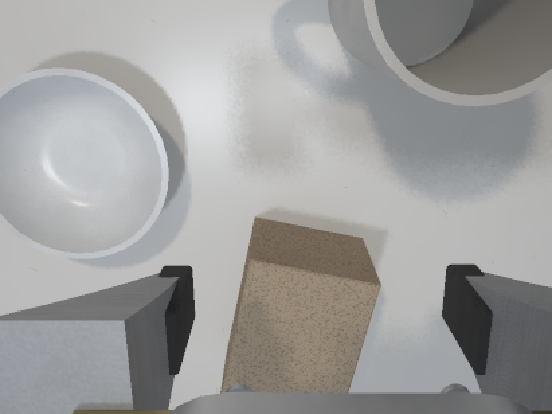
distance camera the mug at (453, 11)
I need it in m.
0.238 m
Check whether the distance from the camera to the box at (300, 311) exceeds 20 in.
no
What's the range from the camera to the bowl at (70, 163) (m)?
0.260 m
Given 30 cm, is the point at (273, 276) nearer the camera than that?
yes
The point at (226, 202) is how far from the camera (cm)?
27.1 cm
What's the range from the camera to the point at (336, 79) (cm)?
25.1 cm
